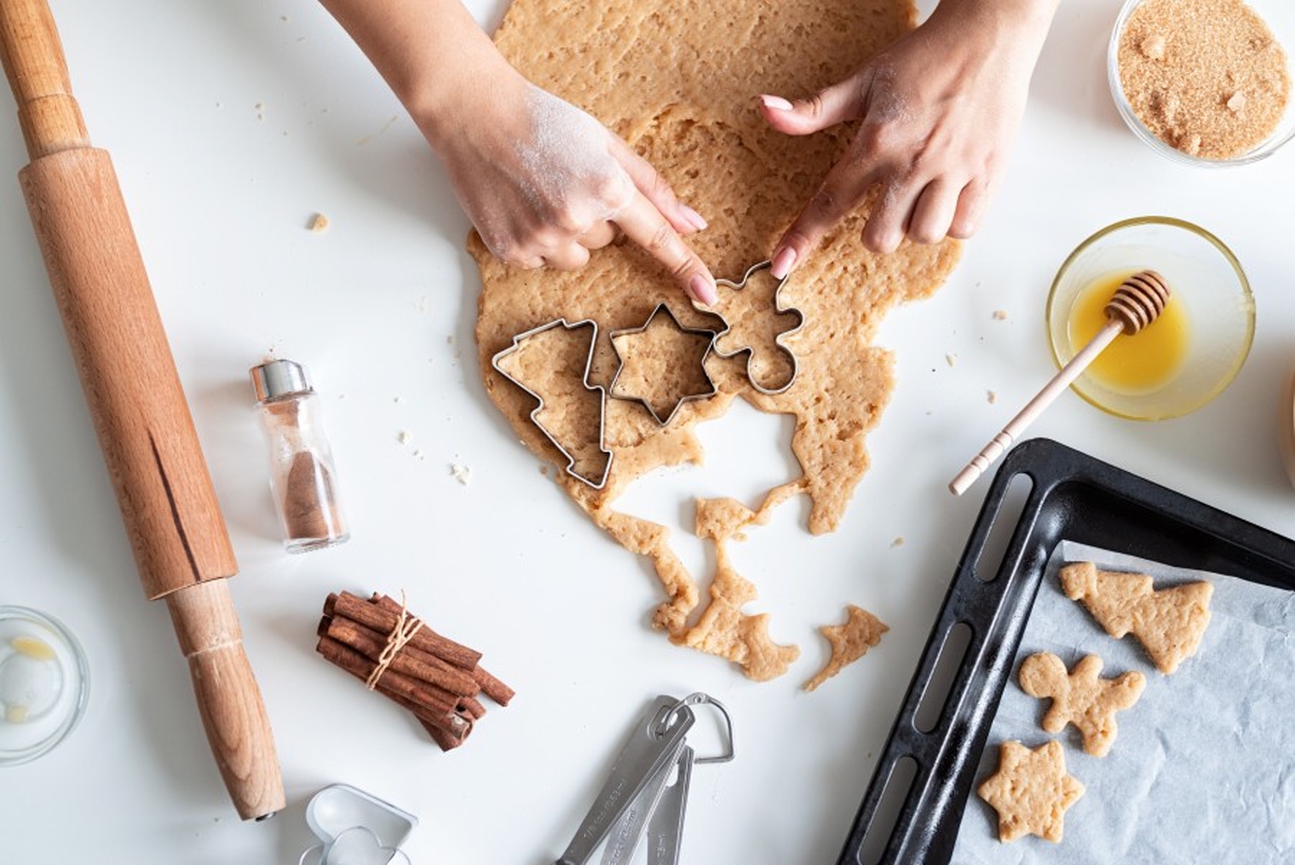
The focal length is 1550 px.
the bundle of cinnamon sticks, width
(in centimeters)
4.0cm
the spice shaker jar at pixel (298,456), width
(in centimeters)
3.3cm
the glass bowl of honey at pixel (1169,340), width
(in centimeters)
10.8cm
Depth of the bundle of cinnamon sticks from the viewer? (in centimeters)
79.2cm
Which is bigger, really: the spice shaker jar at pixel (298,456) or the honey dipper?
The honey dipper
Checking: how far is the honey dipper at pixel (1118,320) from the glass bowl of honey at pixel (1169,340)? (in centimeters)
3.8cm
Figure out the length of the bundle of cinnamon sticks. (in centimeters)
9.8cm
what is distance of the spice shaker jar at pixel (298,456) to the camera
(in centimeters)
79.6cm
